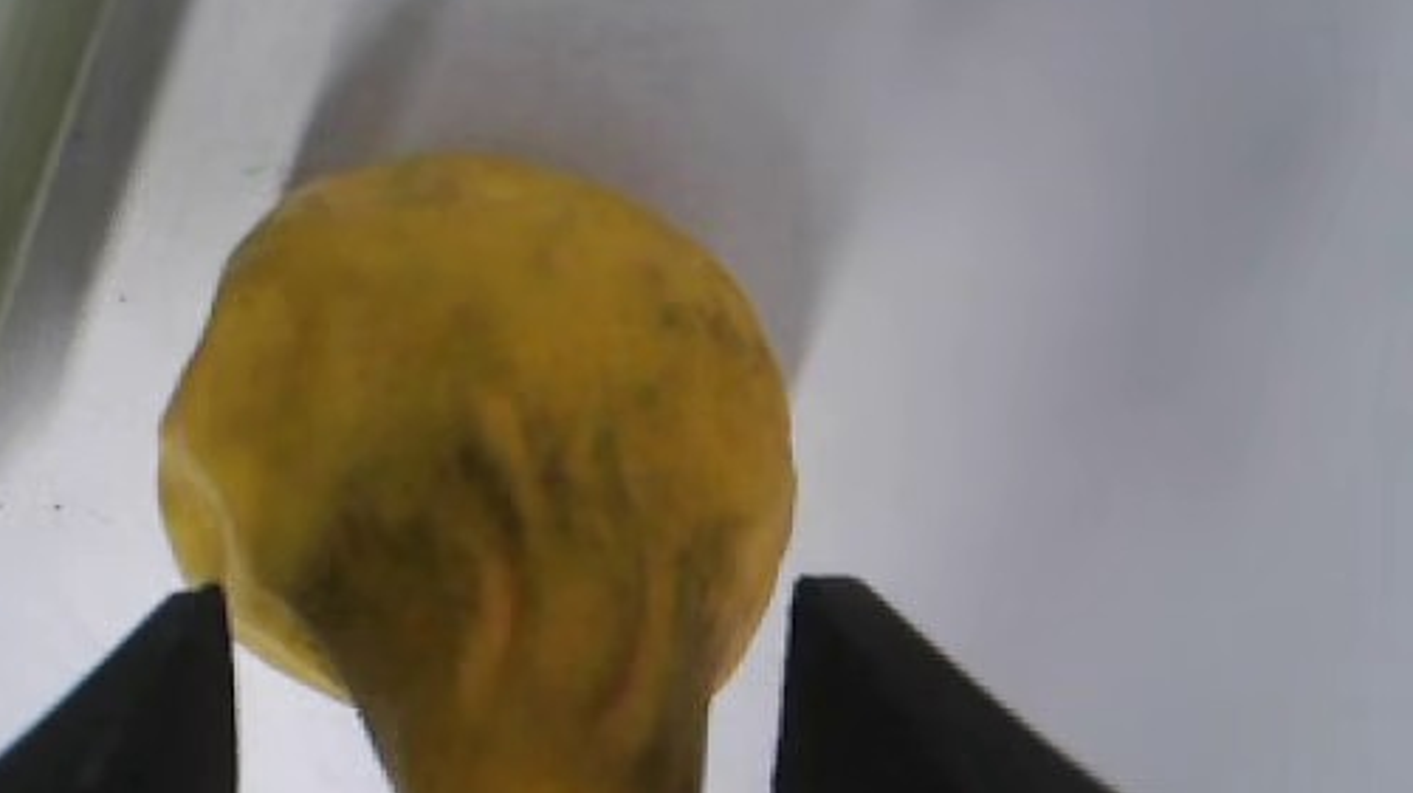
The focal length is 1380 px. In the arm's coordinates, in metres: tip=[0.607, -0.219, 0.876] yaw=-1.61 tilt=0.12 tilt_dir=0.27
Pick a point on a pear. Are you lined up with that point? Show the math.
Pear: at (486, 526)
Spot straight below the gripper: (503, 676)
Error right in the picture ≈ -0.001 m
Error up in the picture ≈ 0.011 m
Picture right, in the arm's axes = (cos(yaw), sin(yaw)) = (cos(-1.61), sin(-1.61)) = (-0.039, -0.999)
Picture up, in the arm's axes = (-sin(yaw), cos(yaw)) = (0.999, -0.039)
Move = error right × picture right + error up × picture up = -0.001 × (-0.039, -0.999) + 0.011 × (0.999, -0.039) = (0.011, 0.001) m
Target = tip + move = (0.607, -0.219) + (0.011, 0.001) = (0.618, -0.218) m
Distance to move = √(0.011² + 0.001²) = 0.011 m
Lined up (within 0.02 m)? 0.011 < 0.02, so yes
